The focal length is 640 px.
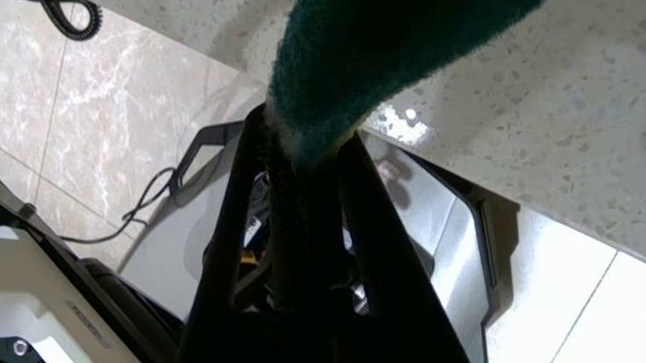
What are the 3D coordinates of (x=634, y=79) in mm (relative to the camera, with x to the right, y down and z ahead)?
(101, -34, 225)

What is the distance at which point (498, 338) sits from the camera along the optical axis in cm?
118.8

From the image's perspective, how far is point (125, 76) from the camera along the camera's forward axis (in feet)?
4.464

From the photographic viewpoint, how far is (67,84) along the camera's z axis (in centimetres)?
142.4

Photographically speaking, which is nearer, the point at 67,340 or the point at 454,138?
the point at 454,138

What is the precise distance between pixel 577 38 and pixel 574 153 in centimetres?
4.0

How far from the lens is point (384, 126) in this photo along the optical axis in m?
0.266

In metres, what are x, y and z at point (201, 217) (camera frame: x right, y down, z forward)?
(-0.200, 0.059, 1.028)

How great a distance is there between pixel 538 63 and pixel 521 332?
1019 millimetres

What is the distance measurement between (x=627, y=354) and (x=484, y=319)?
9.45 inches

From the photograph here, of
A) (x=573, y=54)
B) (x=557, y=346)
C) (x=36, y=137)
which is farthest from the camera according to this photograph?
(x=36, y=137)

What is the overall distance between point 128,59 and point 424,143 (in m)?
1.208

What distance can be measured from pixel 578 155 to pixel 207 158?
0.862 meters

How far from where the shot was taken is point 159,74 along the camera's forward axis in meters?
1.326

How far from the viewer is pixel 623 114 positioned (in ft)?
0.750

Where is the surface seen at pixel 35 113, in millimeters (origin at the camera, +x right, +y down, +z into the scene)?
(-701, -163, 1478)

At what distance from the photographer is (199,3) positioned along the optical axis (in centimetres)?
28.9

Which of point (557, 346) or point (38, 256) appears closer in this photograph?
point (38, 256)

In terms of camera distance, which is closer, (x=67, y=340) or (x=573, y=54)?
(x=573, y=54)

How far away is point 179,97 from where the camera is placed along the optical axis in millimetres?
1319

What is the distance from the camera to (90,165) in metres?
1.439

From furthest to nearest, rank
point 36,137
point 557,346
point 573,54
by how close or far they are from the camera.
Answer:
1. point 36,137
2. point 557,346
3. point 573,54

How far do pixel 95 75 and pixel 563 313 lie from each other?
1.051 m
